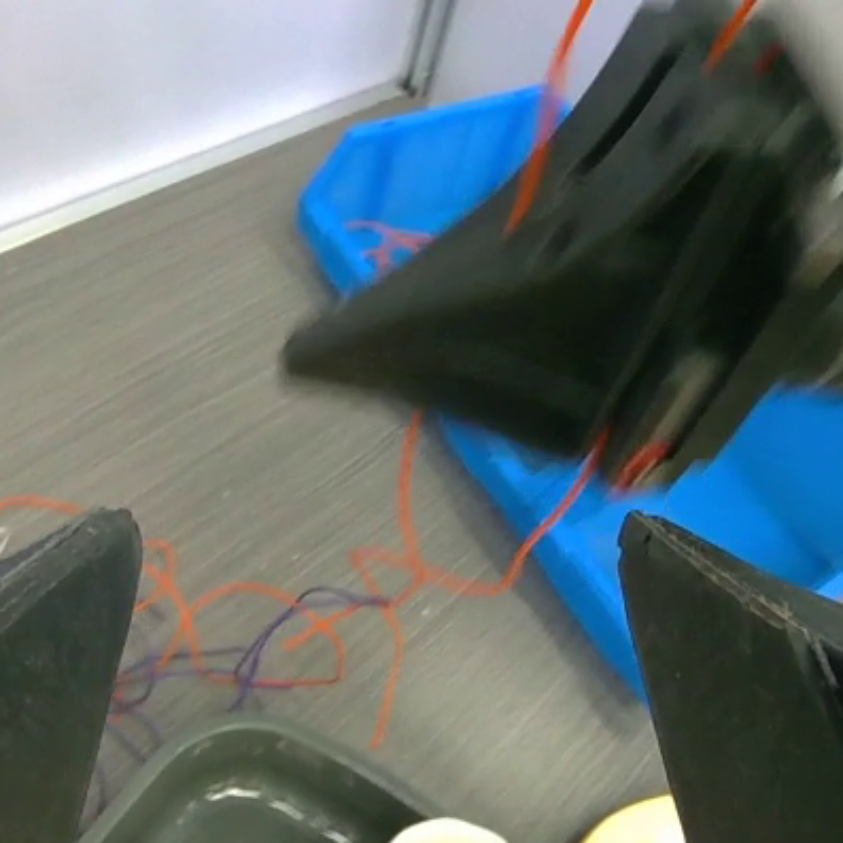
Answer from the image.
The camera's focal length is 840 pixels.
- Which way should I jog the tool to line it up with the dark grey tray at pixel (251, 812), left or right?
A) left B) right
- A)
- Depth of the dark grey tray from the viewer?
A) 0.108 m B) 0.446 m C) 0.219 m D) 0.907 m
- B)
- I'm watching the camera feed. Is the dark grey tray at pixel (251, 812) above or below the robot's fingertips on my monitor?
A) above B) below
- B)
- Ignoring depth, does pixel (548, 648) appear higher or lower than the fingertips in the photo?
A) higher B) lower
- B)
